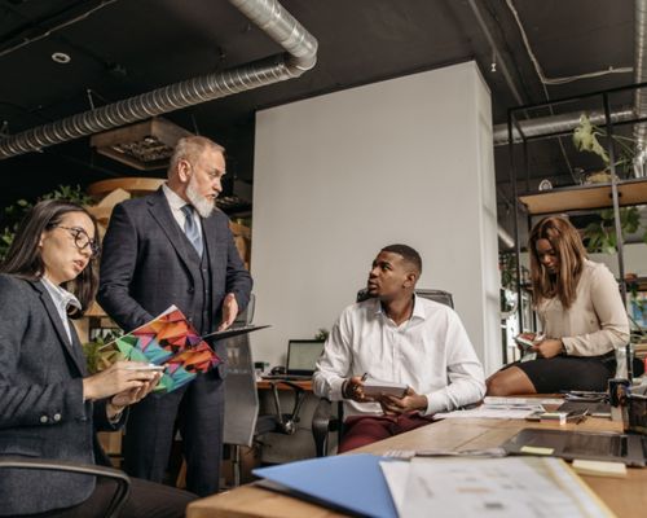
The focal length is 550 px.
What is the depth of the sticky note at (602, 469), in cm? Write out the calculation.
Opposite edges: (571, 466), (627, 470)
True size ~ 7.6 cm
Size in the image = sqrt((627 - 571)**2 + (470 - 466)**2) = 56 px
Depth = focal length * true size / size in the image = 550 * 7.6 / 56 = 74.6 cm
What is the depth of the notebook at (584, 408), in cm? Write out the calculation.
Opposite edges: (558, 407), (611, 410)
True size ~ 15.0 cm
Size in the image = sqrt((611 - 558)**2 + (410 - 407)**2) = 53 px
Depth = focal length * true size / size in the image = 550 * 15.0 / 53 = 155.7 cm
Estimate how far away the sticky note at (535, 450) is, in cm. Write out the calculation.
Opposite edges: (519, 449), (554, 452)
True size ~ 5.3 cm
Size in the image = sqrt((554 - 519)**2 + (452 - 449)**2) = 35 px
Depth = focal length * true size / size in the image = 550 * 5.3 / 35 = 83.3 cm
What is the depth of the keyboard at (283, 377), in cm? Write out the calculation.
Opposite edges: (262, 376), (311, 378)
True size ~ 37.0 cm
Size in the image = sqrt((311 - 262)**2 + (378 - 376)**2) = 49 px
Depth = focal length * true size / size in the image = 550 * 37.0 / 49 = 415.3 cm
